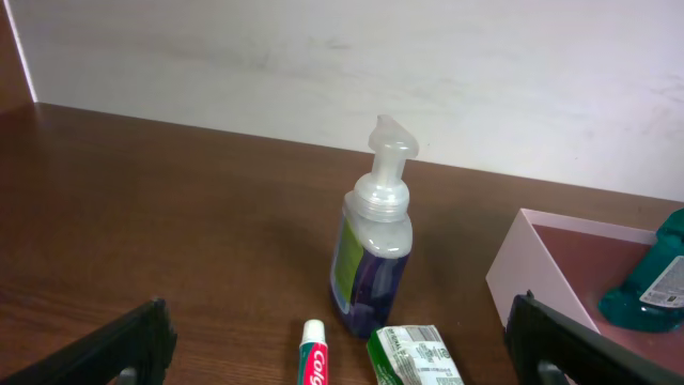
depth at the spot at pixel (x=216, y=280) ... 32.1 cm
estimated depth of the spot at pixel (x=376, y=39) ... 53.6 cm
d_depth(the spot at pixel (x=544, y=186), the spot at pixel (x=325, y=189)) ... 11.9 cm
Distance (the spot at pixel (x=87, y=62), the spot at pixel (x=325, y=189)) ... 46.6 cm
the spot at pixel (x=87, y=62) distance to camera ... 57.8 cm
